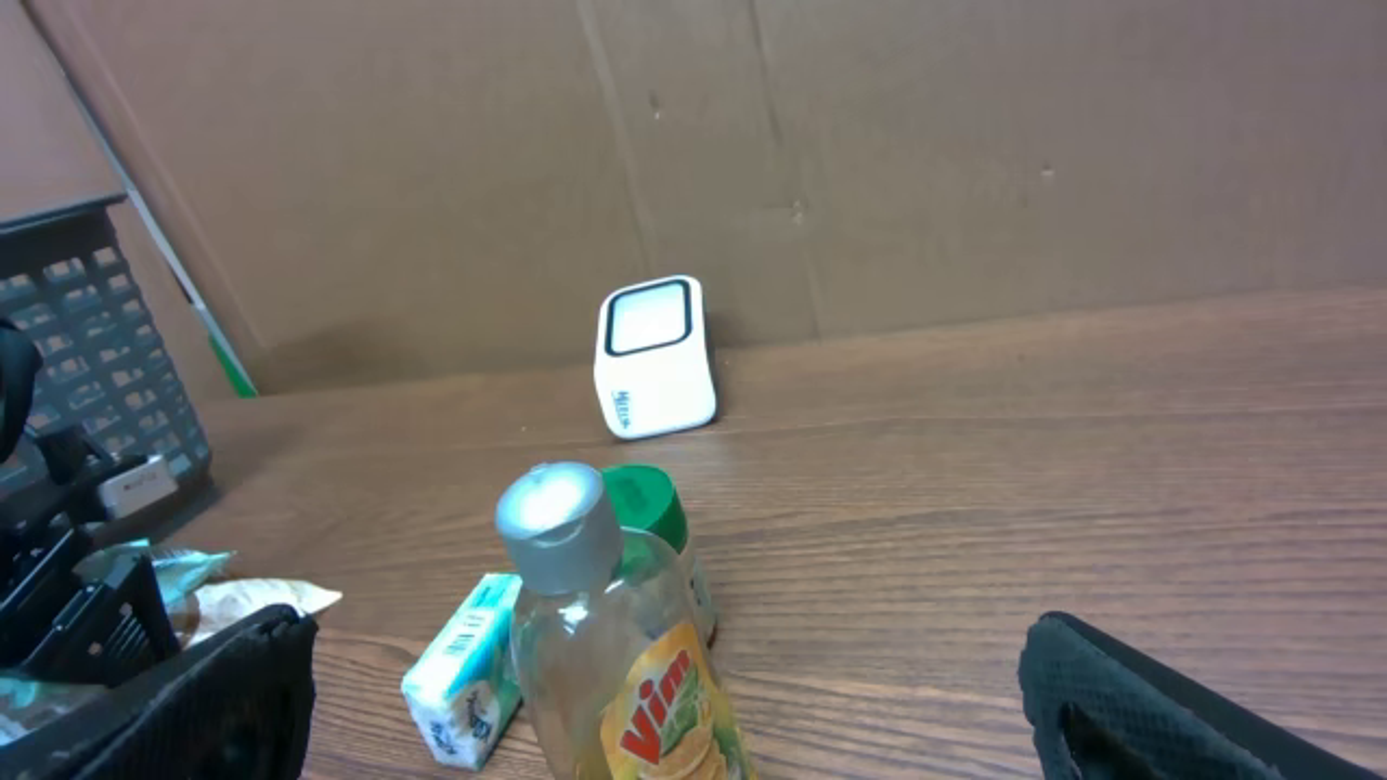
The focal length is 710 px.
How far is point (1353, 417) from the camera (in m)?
0.366
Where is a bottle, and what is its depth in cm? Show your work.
Location: (629, 707)
Endpoints: (516, 669), (690, 606)
Apparent span = √((690 − 516)² + (669 − 606)²) = 185 px
True span ≈ 5.2 cm
Depth = focal length × true span ÷ apparent span = 710 × 5.2 ÷ 185 = 20.0 cm
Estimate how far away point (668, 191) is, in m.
0.622
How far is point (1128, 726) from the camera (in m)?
0.074
